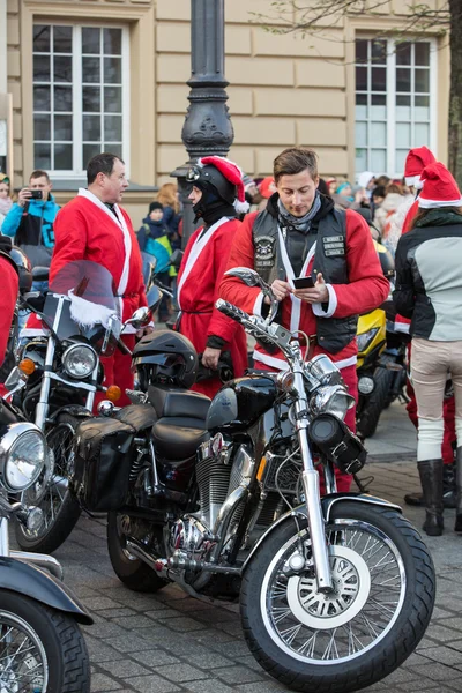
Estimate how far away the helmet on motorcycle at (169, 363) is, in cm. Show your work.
Edge pixels: (132, 359), (198, 359)
Actual size ≈ 26.4 cm
Apparent size = 198 - 132 = 66 px
Focal length ≈ 1960 px
Distance from the camera = focal length · actual size / apparent size = 1960 · 26.4 / 66 = 784.0 cm
